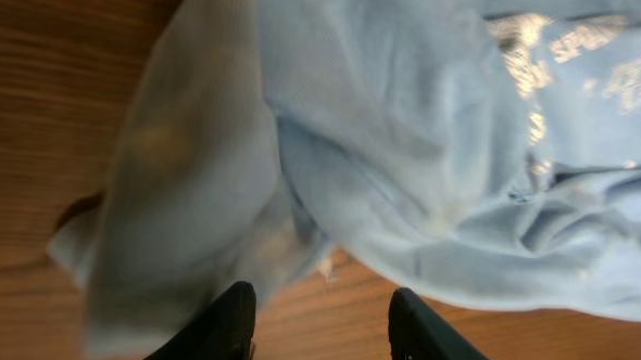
**Question:** Which is nearer to us in this shot, the spot at pixel (x=480, y=330) or the spot at pixel (x=359, y=174)? Tell me briefly.
**Answer:** Going with the spot at pixel (x=359, y=174).

**Question:** distance camera the spot at pixel (x=17, y=168)
(Unit: inches) Tell me briefly.
**Answer:** 5.3 inches, roughly.

**Question:** Let me check the distance from the spot at pixel (x=359, y=174) to the spot at pixel (x=256, y=45). (Unit: inches) Tell me briefly.
**Answer:** roughly 2.1 inches

**Question:** Tell me the distance from the camera to the spot at pixel (x=256, y=45). (Unit: inches) Answer in a sentence.
**Answer:** It's about 4.2 inches away.

**Question:** Estimate depth: the spot at pixel (x=611, y=118). (Unit: inches) Tell me briefly.
**Answer:** Roughly 6.5 inches from the viewpoint.

**Question:** Could you estimate how far the spot at pixel (x=531, y=266) is from the camera? (Unit: inches) Answer in a sentence.
**Answer:** The spot at pixel (x=531, y=266) sits about 7.0 inches away.

